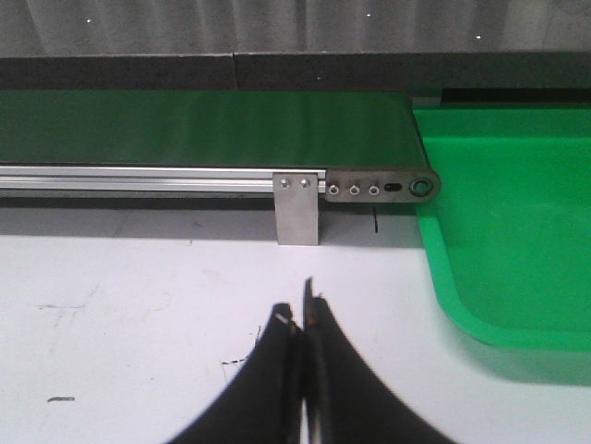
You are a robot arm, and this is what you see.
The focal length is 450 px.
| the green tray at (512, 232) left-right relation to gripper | right |
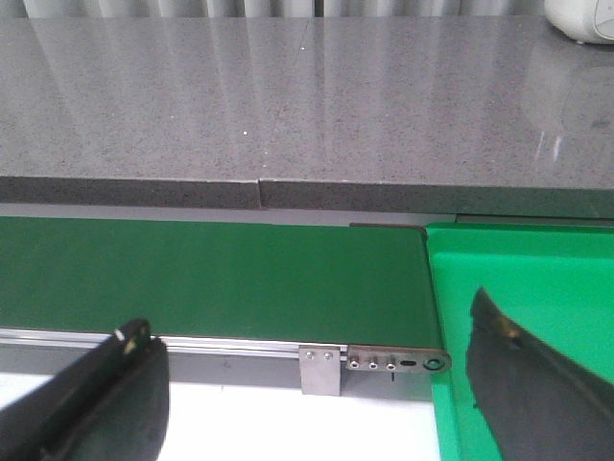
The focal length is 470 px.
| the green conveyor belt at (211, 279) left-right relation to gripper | left |
